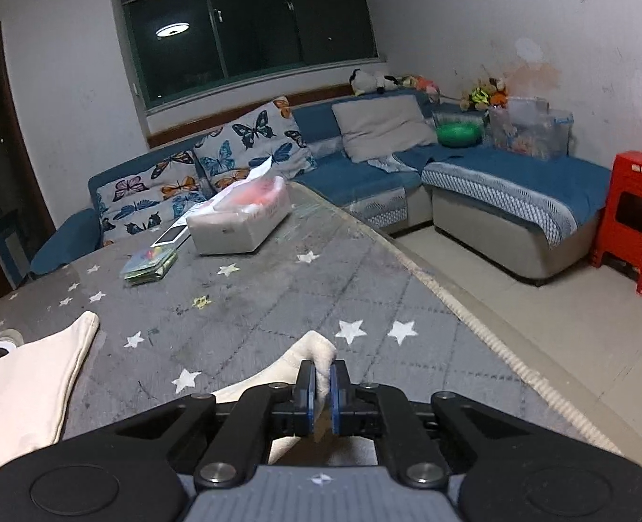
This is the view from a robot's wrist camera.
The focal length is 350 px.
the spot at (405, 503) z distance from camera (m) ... 0.05
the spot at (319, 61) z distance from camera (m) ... 2.72
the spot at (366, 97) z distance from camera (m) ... 2.12
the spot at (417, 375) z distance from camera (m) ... 0.20
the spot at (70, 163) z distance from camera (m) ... 1.73
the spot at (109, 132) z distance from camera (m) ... 1.78
